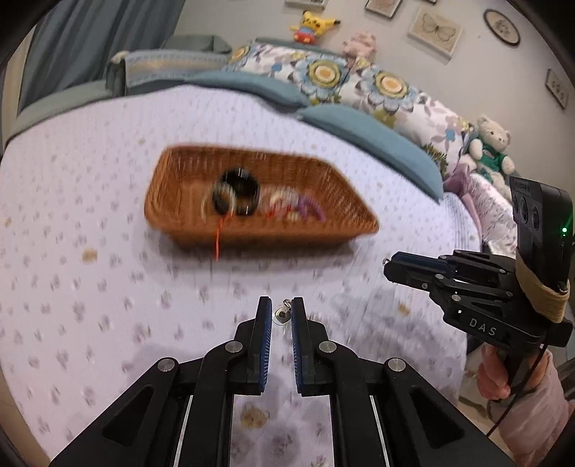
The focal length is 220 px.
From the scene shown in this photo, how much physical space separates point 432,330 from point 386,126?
2.858 ft

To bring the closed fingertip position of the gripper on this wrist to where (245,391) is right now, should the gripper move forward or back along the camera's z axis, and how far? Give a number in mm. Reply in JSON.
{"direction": "back", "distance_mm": 67}

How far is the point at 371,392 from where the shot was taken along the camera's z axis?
0.060 m

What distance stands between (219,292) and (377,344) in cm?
18.0

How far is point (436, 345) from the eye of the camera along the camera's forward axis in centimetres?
22.7

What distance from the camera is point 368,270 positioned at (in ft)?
0.980

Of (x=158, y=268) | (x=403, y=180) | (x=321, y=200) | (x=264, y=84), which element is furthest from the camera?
(x=264, y=84)

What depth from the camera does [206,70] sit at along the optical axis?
3.022 feet

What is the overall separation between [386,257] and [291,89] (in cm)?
82.5

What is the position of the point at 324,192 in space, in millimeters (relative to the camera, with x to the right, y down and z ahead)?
(73, -94, 377)

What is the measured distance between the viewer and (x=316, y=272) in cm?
27.3

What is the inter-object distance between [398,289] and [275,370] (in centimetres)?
21.3

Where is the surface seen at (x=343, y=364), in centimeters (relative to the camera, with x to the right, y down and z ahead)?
(2.1, 4.0, 6.6)

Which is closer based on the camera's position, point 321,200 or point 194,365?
point 194,365

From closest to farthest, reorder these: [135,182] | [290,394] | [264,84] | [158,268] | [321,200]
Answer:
[290,394]
[158,268]
[135,182]
[321,200]
[264,84]

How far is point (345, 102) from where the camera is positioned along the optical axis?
2.734 feet

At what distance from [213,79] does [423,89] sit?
43.99 inches

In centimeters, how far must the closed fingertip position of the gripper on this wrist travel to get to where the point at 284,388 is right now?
9.0

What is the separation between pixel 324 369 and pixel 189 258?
198 millimetres

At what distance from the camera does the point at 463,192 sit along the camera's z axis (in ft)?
2.167

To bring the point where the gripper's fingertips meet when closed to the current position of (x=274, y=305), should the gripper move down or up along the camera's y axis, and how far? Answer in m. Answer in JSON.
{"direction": "down", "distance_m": 0.026}

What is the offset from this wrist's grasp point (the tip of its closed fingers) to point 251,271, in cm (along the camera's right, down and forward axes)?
(-3.5, -0.7, 11.3)

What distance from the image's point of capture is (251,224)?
207 millimetres

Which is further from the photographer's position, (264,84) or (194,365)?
(264,84)

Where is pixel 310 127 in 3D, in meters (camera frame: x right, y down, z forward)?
(0.103, -0.439, 0.738)

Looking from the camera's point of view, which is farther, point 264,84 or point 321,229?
point 264,84

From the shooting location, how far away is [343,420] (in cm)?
4.3
